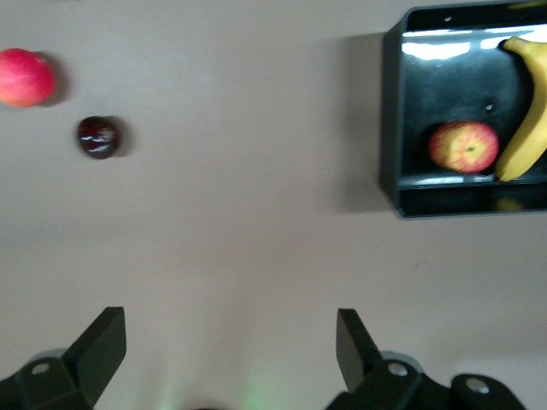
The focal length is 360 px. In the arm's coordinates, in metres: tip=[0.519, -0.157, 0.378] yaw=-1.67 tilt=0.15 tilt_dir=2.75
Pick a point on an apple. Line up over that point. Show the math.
Apple: at (461, 146)
Where the gripper would land: (257, 173)
Offset right in the picture ≈ 0.258 m
Offset up in the picture ≈ 0.044 m
Picture right, in the arm's axes = (cos(yaw), sin(yaw)) = (cos(-1.67), sin(-1.67)) = (-0.099, -0.995)
Picture up, in the arm's axes = (-sin(yaw), cos(yaw)) = (0.995, -0.099)
Move = offset right · picture right + offset up · picture up = 0.258 · (-0.099, -0.995) + 0.044 · (0.995, -0.099) = (0.018, -0.261) m
New position = tip + move = (0.519, -0.157) + (0.018, -0.261) = (0.537, -0.418) m
Distance to move = √(0.018² + (-0.261)²) = 0.262 m
Lined up already (within 0.02 m)? 0.262 ≥ 0.02, so no
